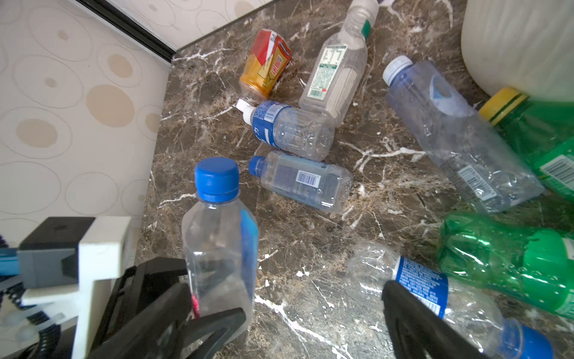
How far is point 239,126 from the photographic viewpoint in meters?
0.421

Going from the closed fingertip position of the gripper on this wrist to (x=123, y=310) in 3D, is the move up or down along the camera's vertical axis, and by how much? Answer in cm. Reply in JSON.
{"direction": "down", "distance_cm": 4.9}

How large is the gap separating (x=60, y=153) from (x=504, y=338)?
0.790 m

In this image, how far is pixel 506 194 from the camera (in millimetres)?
170

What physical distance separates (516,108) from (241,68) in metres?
0.442

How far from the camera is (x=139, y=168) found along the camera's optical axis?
60.5 centimetres

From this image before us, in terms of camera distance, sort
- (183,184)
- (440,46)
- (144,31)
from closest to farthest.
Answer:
(440,46), (183,184), (144,31)

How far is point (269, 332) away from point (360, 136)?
1.019ft

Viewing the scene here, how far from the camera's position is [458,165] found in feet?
0.622

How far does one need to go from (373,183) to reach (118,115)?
0.676m

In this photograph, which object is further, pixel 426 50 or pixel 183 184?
pixel 183 184

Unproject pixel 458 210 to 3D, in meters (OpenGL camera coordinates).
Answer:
(0.189, -0.034, -0.222)

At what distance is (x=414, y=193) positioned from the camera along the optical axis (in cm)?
24.5

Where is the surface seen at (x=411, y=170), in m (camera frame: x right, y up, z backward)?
(0.156, 0.009, -0.250)

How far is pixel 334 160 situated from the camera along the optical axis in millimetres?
304

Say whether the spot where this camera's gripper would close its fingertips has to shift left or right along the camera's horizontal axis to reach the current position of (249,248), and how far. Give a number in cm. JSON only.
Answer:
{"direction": "left", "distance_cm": 2.8}

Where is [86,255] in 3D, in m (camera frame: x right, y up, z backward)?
(-0.118, -0.043, -0.119)

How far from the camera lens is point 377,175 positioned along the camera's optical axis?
0.270m

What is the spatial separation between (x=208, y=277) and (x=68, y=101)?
2.029ft

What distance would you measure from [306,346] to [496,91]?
14.41 inches

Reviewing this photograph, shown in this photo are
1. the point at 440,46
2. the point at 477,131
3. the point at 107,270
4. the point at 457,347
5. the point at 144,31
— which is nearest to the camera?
the point at 457,347

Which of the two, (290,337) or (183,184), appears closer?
(290,337)

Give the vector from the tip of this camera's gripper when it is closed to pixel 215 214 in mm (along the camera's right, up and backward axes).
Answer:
(-49, 26, -48)

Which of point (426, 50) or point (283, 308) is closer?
point (426, 50)

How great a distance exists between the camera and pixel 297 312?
0.966 ft

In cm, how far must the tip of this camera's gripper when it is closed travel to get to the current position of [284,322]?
25.8

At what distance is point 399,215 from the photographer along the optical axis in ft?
0.818
